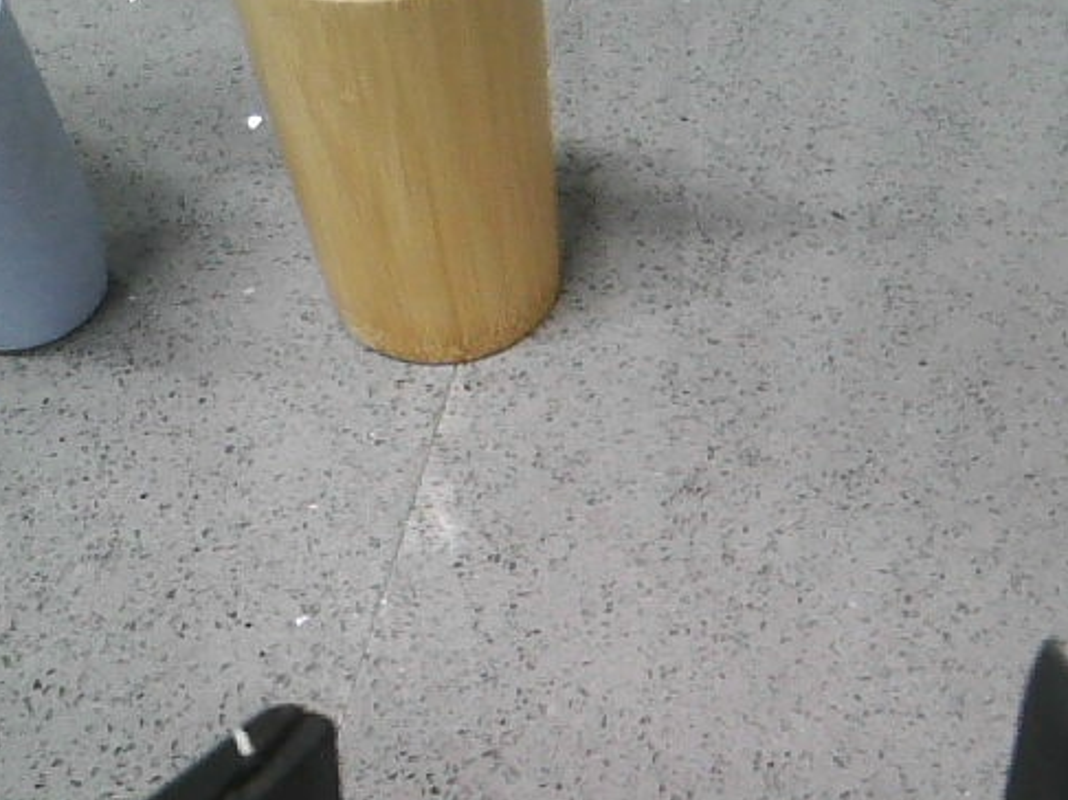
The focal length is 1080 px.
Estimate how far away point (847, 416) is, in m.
0.348
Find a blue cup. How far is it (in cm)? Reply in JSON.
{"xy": [14, 198], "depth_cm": 32.0}
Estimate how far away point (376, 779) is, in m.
0.282
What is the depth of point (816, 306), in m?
0.376
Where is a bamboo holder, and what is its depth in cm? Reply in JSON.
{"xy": [412, 152], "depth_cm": 29.0}
